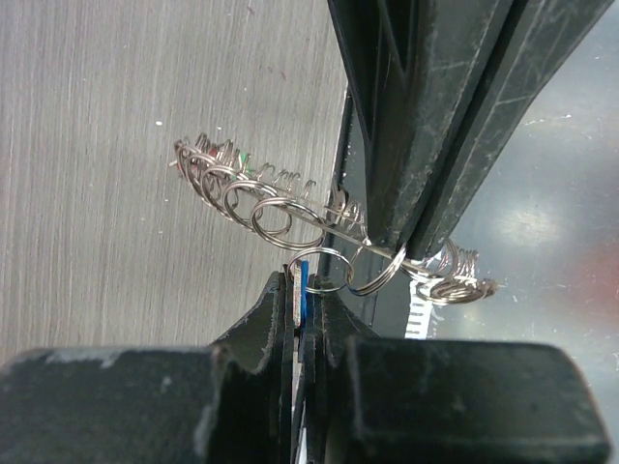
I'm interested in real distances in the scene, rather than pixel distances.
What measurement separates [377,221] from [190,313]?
0.374 m

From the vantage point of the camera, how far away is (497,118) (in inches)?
2.73

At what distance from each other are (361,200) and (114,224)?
26.8cm

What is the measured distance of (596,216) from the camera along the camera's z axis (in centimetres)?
45.3

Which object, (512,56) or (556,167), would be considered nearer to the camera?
(512,56)

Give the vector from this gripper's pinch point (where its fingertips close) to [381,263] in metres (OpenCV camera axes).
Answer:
(0.084, 0.015, 0.282)

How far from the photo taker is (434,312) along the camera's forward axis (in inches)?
17.56

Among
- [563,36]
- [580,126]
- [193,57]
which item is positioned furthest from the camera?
[580,126]

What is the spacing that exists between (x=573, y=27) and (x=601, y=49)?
50.3 cm

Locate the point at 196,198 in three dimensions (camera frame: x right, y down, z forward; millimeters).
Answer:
(-122, -38, 407)

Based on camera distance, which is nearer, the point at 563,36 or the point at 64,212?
the point at 563,36

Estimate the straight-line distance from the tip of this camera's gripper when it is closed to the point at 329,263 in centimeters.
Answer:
28.2

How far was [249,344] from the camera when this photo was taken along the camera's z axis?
77 mm

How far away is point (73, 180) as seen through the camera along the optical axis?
0.393 meters

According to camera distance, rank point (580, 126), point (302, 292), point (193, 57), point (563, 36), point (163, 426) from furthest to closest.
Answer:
point (580, 126)
point (193, 57)
point (302, 292)
point (563, 36)
point (163, 426)

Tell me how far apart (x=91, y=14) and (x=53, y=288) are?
285mm

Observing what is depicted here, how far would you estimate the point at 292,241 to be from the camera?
1.386 feet

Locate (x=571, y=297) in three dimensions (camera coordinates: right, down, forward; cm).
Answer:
(32.0, 7.8, 46.1)

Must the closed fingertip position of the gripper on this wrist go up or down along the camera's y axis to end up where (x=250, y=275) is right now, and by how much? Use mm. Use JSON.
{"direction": "down", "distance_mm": 28}

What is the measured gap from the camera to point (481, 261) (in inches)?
17.50

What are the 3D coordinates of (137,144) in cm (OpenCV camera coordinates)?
(-18.1, -9.4, 39.5)

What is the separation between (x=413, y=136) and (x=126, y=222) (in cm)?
39.5

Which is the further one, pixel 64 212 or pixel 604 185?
pixel 604 185

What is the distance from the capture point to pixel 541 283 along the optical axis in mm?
455

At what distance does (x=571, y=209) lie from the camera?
0.449 m

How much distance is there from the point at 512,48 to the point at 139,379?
70mm

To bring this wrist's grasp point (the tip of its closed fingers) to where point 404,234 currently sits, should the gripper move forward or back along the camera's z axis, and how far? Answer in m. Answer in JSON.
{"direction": "back", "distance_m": 0.061}
